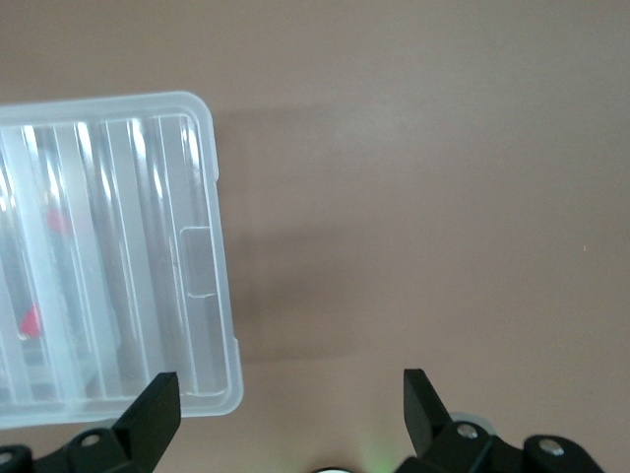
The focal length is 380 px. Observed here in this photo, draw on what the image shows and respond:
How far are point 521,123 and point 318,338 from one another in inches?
18.51

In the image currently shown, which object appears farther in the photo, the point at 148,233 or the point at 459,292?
the point at 459,292

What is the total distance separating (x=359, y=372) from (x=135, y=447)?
58.3 centimetres

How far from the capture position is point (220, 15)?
564 millimetres

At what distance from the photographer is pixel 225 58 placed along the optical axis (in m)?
0.574

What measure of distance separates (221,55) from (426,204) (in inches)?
15.34

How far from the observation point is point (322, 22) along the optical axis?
1.843 feet

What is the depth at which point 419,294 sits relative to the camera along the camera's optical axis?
63.1 cm

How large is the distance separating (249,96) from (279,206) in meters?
0.175

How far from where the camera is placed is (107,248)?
1.819 ft

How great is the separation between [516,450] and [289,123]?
1.798 ft

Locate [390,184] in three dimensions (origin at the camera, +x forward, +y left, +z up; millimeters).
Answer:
(601, -115, 84)

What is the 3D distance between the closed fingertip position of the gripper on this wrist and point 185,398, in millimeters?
459

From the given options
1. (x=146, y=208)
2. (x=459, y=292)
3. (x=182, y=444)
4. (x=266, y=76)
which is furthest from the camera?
(x=182, y=444)

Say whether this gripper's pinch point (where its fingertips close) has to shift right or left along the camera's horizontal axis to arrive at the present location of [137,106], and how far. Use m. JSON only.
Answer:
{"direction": "left", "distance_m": 0.192}

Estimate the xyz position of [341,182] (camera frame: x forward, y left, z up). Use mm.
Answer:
(603, -37, 87)

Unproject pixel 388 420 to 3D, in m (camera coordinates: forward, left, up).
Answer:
(0.672, -0.126, -0.323)

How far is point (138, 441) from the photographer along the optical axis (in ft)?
0.380

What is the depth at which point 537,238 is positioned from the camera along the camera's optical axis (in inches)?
24.00

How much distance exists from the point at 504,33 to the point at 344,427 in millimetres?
689

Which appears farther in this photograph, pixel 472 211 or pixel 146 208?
pixel 472 211

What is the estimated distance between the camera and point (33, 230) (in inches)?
20.75

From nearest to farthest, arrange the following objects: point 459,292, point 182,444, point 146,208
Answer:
point 146,208
point 459,292
point 182,444

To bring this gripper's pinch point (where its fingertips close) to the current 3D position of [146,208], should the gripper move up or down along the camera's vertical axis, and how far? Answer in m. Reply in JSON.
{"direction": "up", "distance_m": 0.101}

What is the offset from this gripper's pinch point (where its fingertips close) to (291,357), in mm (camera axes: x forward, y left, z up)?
(492, 33, -145)

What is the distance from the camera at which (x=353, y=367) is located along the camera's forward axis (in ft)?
2.151

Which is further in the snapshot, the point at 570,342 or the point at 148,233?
the point at 570,342
